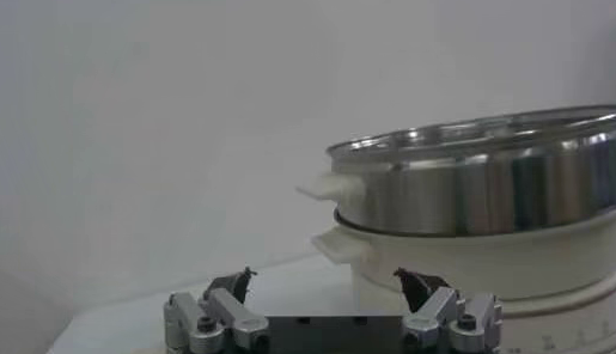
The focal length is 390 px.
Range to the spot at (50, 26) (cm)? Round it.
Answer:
61 centimetres
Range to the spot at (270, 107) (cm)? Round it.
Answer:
71 centimetres
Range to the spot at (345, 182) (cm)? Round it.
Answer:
35 centimetres
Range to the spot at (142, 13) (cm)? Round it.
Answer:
64 centimetres
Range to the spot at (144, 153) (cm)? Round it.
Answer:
67 centimetres
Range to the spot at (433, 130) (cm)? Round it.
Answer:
53 centimetres
